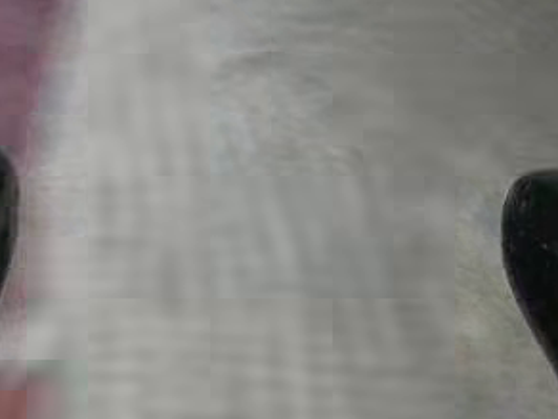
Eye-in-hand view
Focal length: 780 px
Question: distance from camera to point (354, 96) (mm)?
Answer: 768 millimeters

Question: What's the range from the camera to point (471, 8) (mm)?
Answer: 1025 millimeters

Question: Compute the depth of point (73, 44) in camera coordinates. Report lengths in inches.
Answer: 26.6 inches

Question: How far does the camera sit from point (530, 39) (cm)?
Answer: 101.7 centimeters

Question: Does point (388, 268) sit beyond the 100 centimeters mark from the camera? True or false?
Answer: False

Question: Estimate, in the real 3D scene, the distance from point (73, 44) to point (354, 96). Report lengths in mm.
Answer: 278 millimeters

